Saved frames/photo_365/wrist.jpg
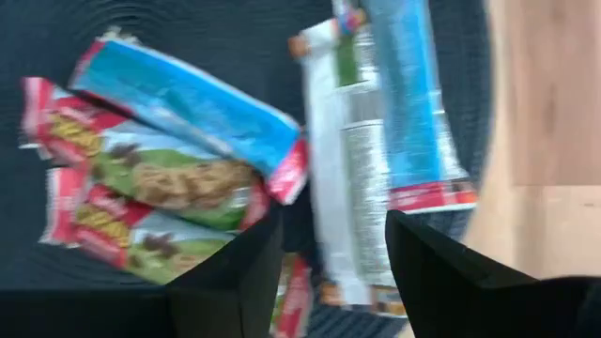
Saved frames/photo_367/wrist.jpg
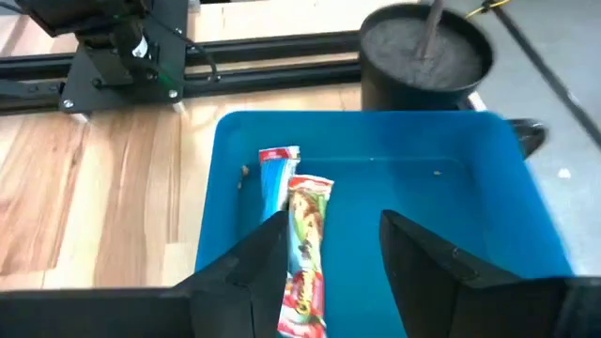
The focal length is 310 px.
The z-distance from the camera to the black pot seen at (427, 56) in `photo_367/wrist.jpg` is 27 centimetres.
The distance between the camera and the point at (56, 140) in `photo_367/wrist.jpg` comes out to 32 centimetres.
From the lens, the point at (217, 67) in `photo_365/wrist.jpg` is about 16 centimetres away.
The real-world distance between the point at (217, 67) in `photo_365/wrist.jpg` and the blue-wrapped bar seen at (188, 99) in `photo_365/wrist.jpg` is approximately 4 centimetres.
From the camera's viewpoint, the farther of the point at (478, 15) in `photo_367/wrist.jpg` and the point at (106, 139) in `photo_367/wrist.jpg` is the point at (478, 15) in `photo_367/wrist.jpg`.
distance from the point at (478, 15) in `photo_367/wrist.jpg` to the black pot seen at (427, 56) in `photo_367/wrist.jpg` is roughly 211 centimetres
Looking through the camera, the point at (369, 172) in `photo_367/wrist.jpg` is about 31 centimetres away.
